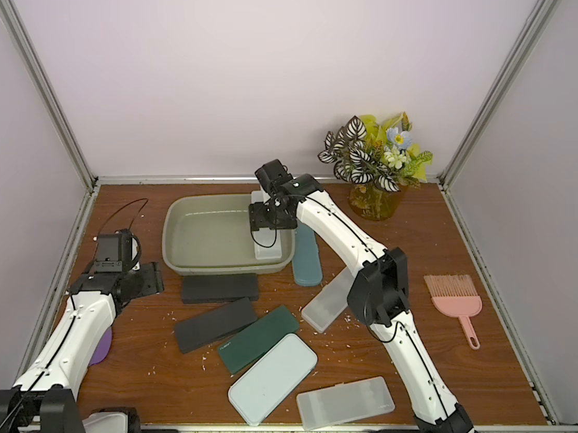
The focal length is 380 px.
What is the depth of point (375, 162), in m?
0.93
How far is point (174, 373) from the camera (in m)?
0.85
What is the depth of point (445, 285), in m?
0.98
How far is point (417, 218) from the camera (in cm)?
113.4
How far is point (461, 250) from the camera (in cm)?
107.4
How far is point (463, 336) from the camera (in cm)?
90.5
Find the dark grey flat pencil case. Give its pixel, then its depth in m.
(214, 288), 0.987 m
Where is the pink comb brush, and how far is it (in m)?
(452, 296), 0.963 m
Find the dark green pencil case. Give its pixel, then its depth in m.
(257, 337), 0.884 m
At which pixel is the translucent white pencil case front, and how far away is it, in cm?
(351, 400), 79.9 cm
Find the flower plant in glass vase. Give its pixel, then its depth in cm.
(379, 165), 92.1 cm
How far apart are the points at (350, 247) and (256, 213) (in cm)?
29.8
